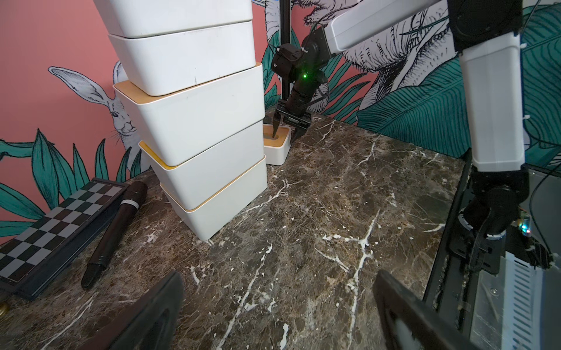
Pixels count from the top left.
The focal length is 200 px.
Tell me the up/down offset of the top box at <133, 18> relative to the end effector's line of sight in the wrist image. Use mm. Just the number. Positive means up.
+127
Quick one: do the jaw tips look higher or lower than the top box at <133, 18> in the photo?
lower
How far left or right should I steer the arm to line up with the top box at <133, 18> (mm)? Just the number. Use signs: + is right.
-147
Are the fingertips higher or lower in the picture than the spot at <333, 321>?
higher
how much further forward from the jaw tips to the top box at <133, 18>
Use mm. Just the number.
186
